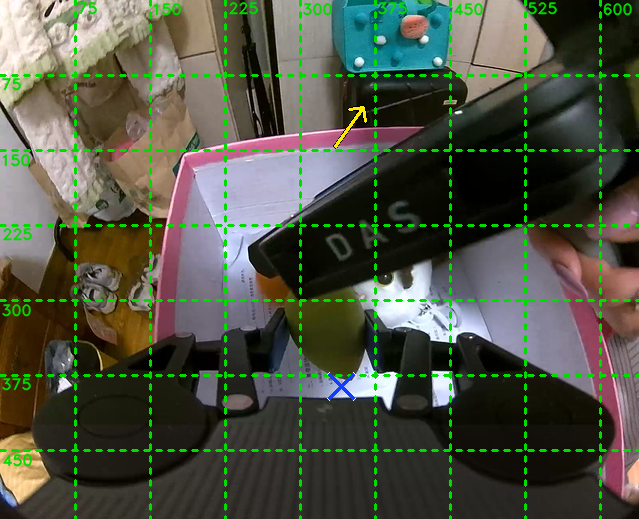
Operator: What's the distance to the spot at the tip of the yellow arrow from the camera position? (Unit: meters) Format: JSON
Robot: {"answer_m": 0.716}
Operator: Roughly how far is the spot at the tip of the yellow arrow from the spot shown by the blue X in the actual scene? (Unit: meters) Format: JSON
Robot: {"answer_m": 0.705}
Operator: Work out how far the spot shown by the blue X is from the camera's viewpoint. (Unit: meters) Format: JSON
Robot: {"answer_m": 0.191}
